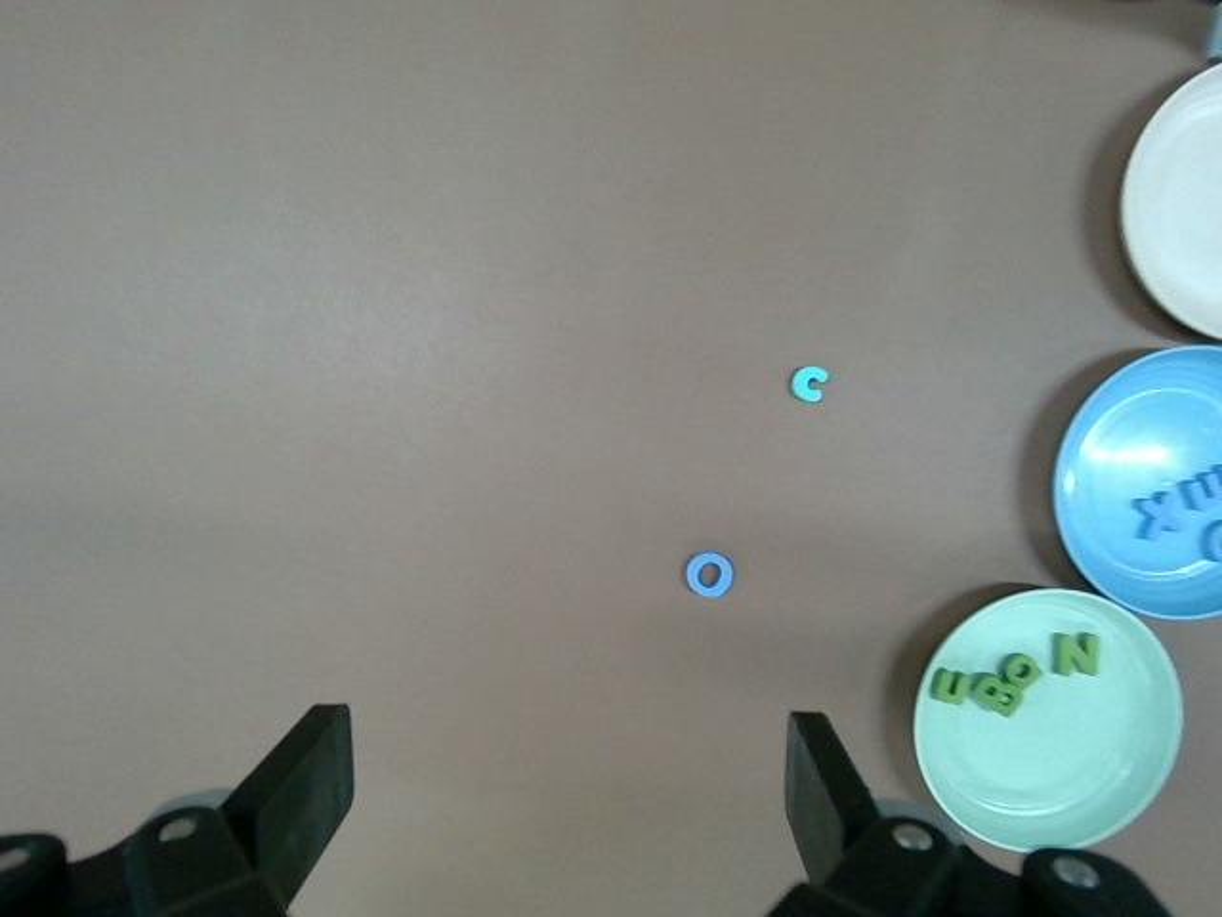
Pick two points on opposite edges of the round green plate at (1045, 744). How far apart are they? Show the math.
Physical size: about 19.8 cm
Edge pixels: (913, 721), (1182, 721)
Size in pixels = 1182 - 913 = 269 px
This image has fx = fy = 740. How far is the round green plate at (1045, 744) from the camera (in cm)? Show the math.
Distance = focal length * physical size / size in pixels = 740 * 19.8 / 269 = 54.5 cm
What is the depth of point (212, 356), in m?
0.523
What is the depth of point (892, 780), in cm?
56.0
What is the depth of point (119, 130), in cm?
50.9
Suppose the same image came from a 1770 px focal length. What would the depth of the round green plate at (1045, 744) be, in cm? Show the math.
Distance = focal length * physical size / size in pixels = 1770 * 19.8 / 269 = 130.3 cm
